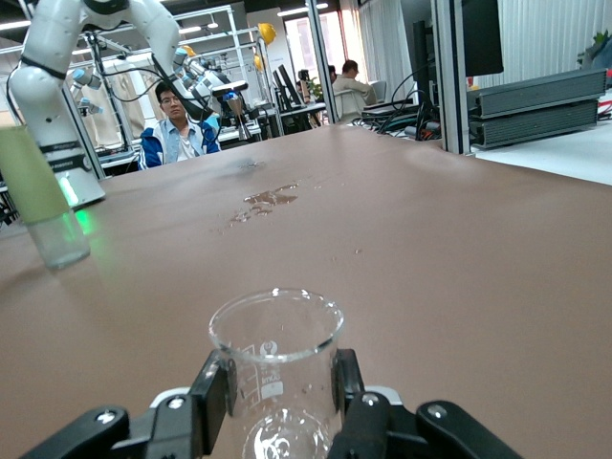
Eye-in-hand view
Let me know the depth of pixel 387,129. 133.6 cm.
How long would a straight line from pixel 535,363 to pixel 571,124 be? 77.1 cm.
So how far away from us is pixel 421,360 in this picture? 26.1 cm.
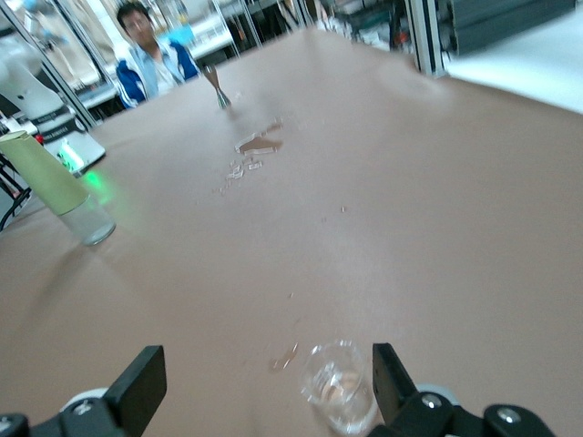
Let me know the depth of pixel 401,58. 88.1 cm.
How long would a straight line from pixel 331,259 to pixel 401,58 be? 67.7 cm.
So how far away from us is pixel 371,305 in this picture? 36.0 cm.
